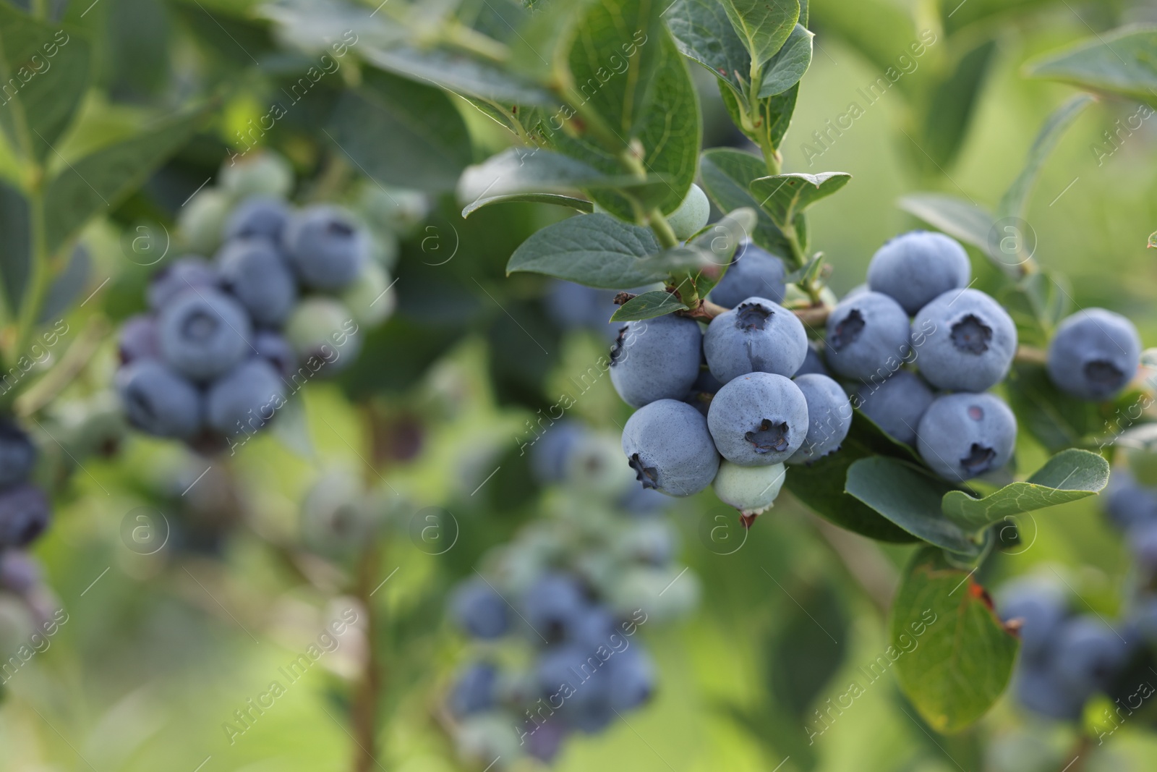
What's the range from the camera to the blueberry near 755,341? Roughly is fine.
Approximately 0.19 meters

The blueberry near 755,341 to the unripe green berry near 749,486, how far? Roughly is fine.
Approximately 0.02 meters

Give me the depth of the unripe green berry near 749,486. Roughly is fine.
Approximately 0.19 meters

